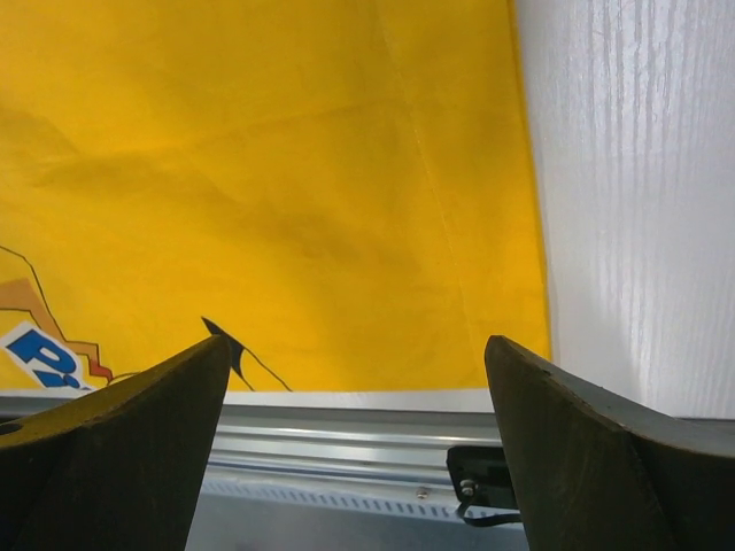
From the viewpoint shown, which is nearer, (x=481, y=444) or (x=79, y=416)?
(x=79, y=416)

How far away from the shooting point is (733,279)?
0.203 m

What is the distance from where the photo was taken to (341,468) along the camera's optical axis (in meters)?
0.396

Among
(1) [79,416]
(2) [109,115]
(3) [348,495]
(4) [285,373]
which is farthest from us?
(3) [348,495]

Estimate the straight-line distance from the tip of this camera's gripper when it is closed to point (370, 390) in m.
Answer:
0.174

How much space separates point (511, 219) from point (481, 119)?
0.162 ft

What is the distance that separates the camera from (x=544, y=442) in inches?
4.01

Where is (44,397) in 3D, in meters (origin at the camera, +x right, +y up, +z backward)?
(-0.325, -0.119, -0.447)

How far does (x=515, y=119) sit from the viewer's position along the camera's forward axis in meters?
0.180

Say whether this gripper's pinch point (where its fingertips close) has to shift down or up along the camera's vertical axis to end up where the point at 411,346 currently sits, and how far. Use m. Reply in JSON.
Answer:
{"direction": "down", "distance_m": 0.021}

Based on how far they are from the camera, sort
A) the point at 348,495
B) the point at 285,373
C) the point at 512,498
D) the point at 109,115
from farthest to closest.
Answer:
1. the point at 348,495
2. the point at 512,498
3. the point at 285,373
4. the point at 109,115

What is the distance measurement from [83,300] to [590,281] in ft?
1.092

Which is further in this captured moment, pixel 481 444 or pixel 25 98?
pixel 481 444

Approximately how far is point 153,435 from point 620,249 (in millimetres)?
202

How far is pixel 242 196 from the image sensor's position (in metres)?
0.232

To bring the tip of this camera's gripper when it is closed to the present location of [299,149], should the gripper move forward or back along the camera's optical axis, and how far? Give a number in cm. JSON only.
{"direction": "forward", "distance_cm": 5.9}

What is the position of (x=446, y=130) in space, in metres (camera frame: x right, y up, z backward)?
(0.033, 0.062, -0.188)

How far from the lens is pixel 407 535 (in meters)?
0.450

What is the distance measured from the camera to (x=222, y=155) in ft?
0.720

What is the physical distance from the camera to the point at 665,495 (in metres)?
0.062

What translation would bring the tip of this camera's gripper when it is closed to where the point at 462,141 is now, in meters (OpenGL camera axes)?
(0.044, 0.078, -0.041)

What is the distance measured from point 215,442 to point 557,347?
1.063 ft

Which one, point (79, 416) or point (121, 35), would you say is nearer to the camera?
point (79, 416)

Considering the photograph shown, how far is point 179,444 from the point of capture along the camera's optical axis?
108 mm

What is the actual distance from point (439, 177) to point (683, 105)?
0.309 ft

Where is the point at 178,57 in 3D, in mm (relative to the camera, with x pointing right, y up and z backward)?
(-82, 96, -194)

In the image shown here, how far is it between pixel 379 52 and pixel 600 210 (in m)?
0.116
